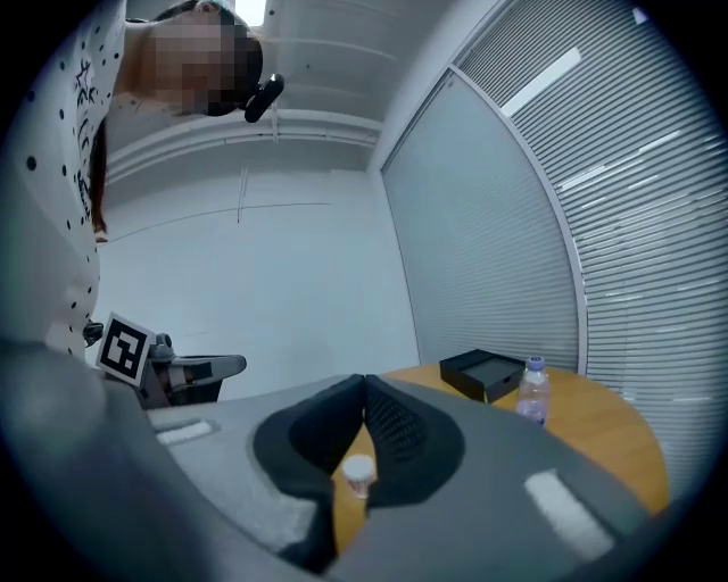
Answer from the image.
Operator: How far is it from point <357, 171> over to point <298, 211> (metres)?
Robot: 0.907 m.
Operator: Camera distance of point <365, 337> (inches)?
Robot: 58.0 in.
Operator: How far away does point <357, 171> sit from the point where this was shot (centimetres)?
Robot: 179.1 cm.
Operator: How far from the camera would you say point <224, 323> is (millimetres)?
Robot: 1147 mm.
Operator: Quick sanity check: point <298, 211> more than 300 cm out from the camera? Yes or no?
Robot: No.
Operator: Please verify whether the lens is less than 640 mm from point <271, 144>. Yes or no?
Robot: No.
